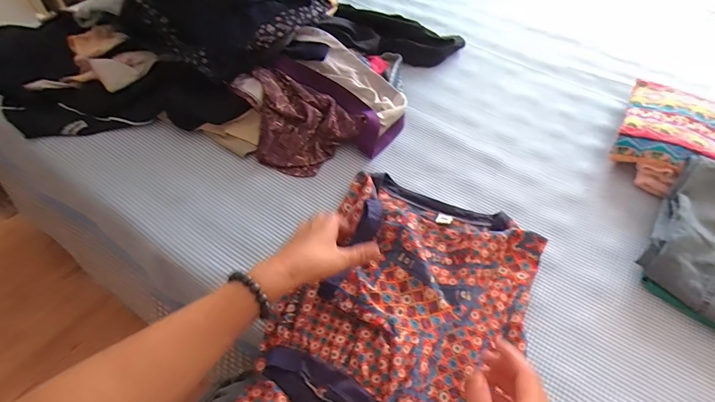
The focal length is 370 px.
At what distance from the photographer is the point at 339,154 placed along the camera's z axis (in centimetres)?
61.1

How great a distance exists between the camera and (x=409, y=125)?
26.10 inches

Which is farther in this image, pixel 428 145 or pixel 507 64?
pixel 507 64

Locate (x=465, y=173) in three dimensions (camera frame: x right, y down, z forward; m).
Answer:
(0.175, -0.044, 0.606)

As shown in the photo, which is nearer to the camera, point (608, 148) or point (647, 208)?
point (647, 208)

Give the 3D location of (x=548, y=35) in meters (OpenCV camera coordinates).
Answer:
(0.455, -0.394, 0.893)

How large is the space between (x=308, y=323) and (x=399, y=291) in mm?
118

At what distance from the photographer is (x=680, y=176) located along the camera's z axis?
0.552 metres

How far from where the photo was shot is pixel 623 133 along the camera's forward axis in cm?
60.2

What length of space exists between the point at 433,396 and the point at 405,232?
0.190 m

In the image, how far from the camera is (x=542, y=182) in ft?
1.983

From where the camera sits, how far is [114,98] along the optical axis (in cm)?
63.0

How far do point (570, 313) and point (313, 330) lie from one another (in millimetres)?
319

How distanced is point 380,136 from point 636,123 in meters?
0.413

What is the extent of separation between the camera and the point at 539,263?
51.0cm

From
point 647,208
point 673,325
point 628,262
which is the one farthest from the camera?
point 647,208

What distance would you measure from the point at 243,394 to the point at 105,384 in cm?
15.0

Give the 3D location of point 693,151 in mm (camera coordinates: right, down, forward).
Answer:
(504, -75, 562)

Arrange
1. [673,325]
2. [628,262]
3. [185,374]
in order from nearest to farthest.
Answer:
[185,374] → [673,325] → [628,262]

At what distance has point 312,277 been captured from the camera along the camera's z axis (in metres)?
0.401

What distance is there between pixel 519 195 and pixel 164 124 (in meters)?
0.587

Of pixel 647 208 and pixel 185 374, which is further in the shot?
pixel 647 208

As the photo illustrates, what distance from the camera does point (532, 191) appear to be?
592 mm
